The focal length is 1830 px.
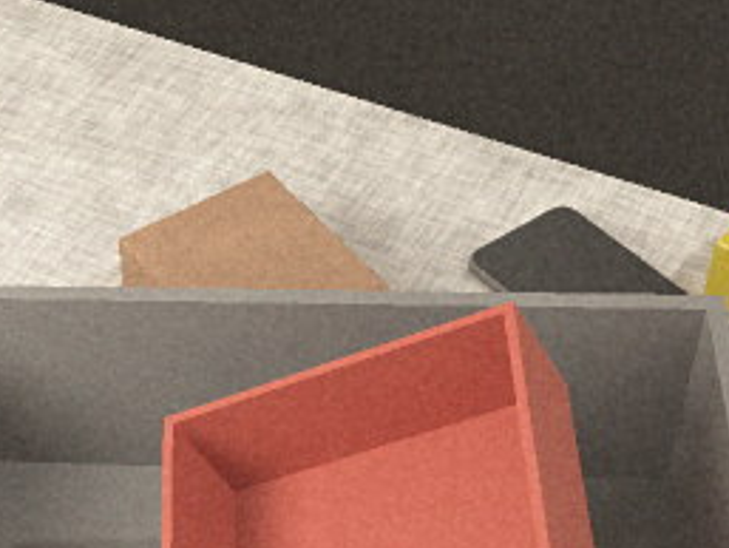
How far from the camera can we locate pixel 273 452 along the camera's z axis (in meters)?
0.814

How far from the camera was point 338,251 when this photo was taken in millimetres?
963

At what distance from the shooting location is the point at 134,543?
87.5cm

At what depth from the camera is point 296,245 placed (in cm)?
96.5

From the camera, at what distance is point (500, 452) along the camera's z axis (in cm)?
78.5

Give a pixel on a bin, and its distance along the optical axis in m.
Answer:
(375, 532), 0.786 m

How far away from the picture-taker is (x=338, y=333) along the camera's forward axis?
846 mm
